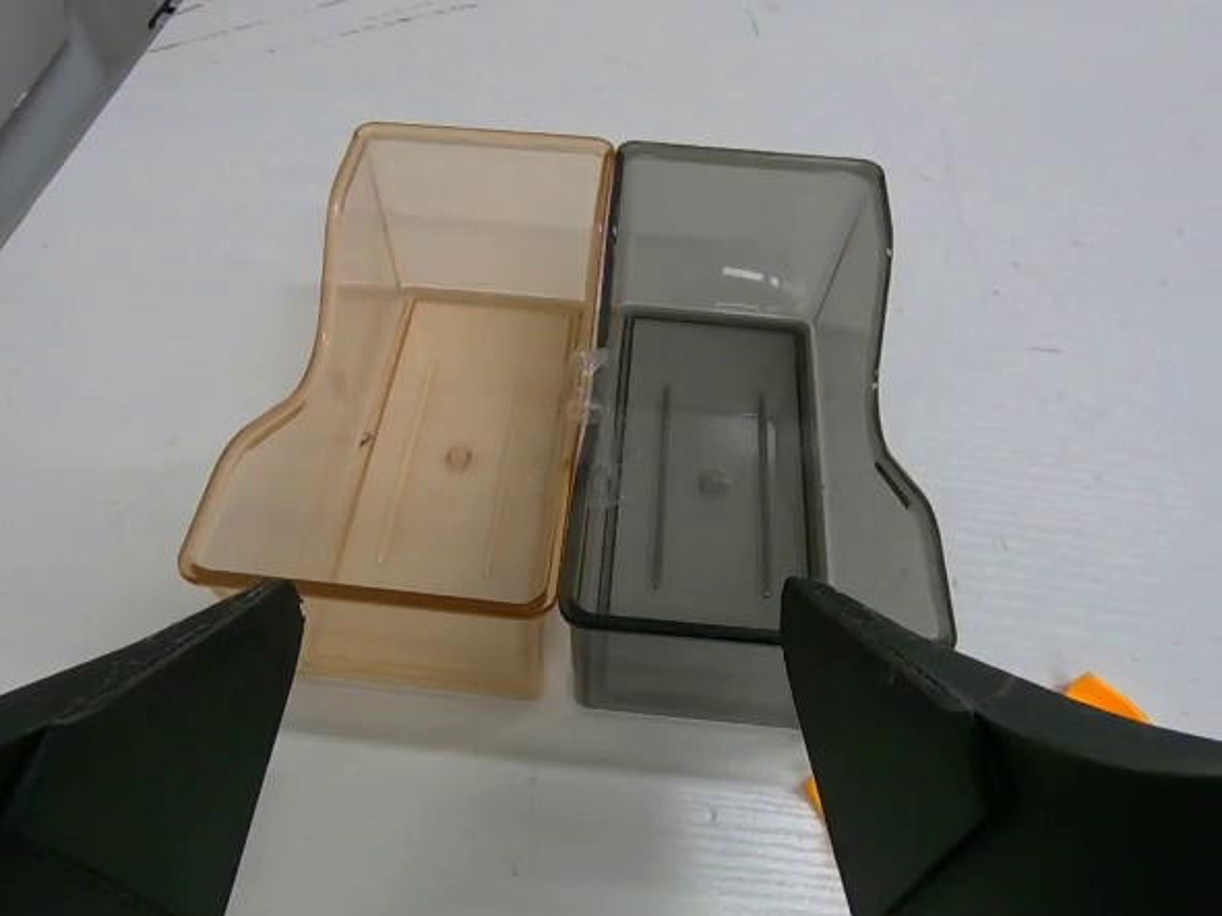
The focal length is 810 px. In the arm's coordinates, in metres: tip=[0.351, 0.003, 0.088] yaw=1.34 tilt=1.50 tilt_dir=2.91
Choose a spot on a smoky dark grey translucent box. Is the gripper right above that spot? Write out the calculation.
Smoky dark grey translucent box: pixel (737, 466)
Spot straight below the gripper: (536, 635)
Error right in the image ~ 0.062 m
Error up in the image ~ 0.087 m
Image right, in the arm's axes = (cos(yaw), sin(yaw)) = (cos(1.34), sin(1.34)) = (0.229, 0.973)
Image up, in the arm's axes = (-sin(yaw), cos(yaw)) = (-0.973, 0.229)
Move = error right * image right + error up * image up = 0.062 * (0.229, 0.973) + 0.087 * (-0.973, 0.229) = (-0.070, 0.080) m
Target = tip + move = (0.351, 0.003) + (-0.070, 0.080) = (0.281, 0.083) m
Distance to move = sqrt((-0.070)**2 + 0.080**2) = 0.106 m
Lined up (within 0.02 m)? 0.106 >= 0.02, so no
